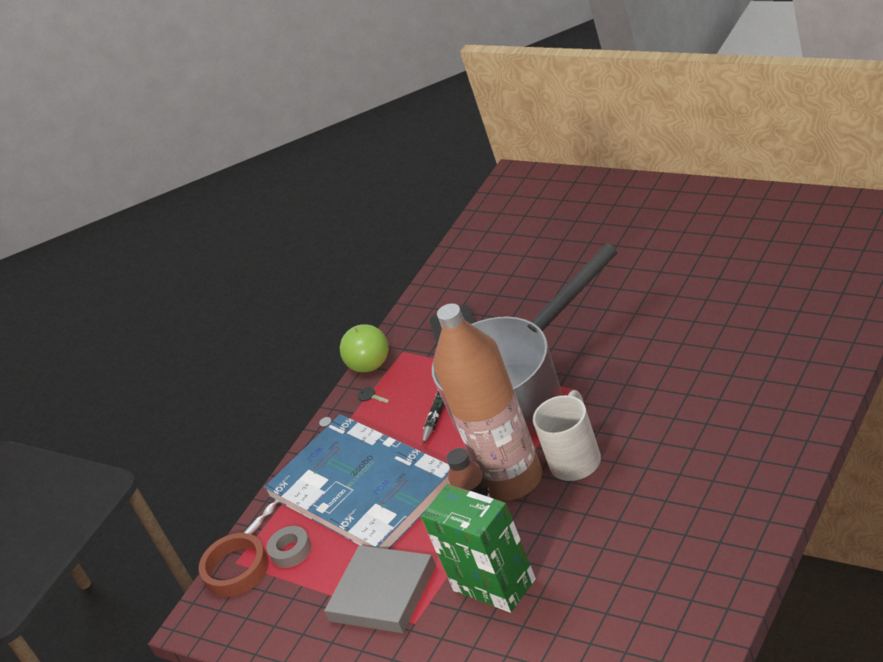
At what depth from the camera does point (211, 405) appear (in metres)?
4.107

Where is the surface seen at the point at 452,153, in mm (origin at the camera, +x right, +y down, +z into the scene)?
(33, -507, 4644)

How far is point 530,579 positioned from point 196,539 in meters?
1.802

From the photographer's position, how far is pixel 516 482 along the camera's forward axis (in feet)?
7.228

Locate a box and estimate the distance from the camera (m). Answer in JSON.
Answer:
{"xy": [478, 546], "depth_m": 2.002}

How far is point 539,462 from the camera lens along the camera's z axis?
2245mm

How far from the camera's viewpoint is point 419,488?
7.423 feet

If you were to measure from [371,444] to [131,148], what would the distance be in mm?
2695

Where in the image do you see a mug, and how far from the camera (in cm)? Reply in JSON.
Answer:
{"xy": [567, 437], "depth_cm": 216.4}

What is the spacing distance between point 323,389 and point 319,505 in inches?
68.49

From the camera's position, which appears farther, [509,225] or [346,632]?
[509,225]

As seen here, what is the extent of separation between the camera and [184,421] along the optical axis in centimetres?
409.2

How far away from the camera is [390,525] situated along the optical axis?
222.5 centimetres

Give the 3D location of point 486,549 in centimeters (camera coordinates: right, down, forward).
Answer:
(5.6, 26.9, 200.1)

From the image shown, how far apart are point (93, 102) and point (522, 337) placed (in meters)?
2.677

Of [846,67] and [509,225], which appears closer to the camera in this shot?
[846,67]

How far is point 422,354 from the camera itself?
2.509 metres

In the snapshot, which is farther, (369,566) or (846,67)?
(846,67)

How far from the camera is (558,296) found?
7.715 ft
